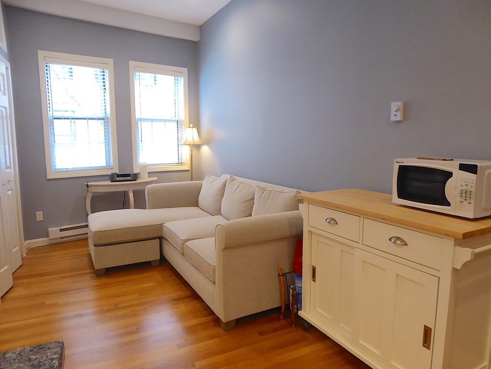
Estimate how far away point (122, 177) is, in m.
4.45
